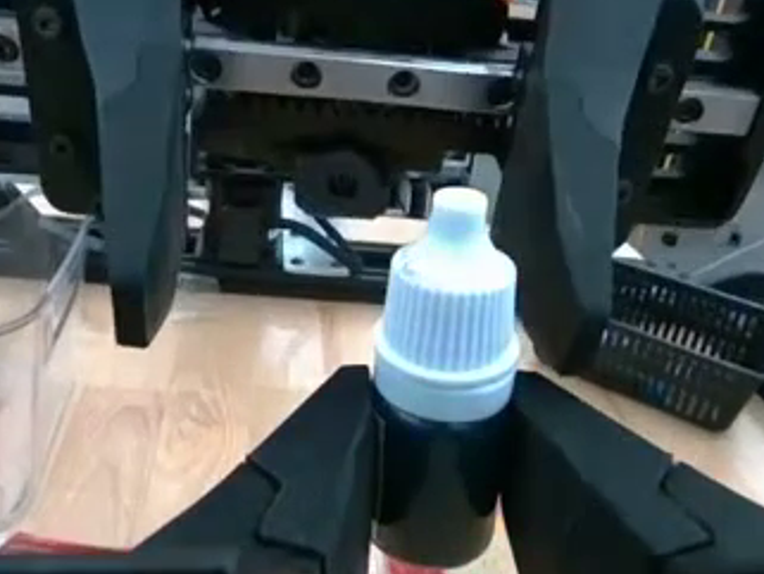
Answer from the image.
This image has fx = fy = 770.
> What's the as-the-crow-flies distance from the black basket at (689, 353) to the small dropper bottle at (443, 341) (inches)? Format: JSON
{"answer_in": 16.6}
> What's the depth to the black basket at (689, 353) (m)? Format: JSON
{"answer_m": 0.465}
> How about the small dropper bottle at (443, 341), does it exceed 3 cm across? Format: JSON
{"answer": false}
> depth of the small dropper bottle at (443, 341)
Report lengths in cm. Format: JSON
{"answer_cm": 9.2}
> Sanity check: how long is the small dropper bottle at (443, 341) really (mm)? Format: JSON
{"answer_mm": 50}
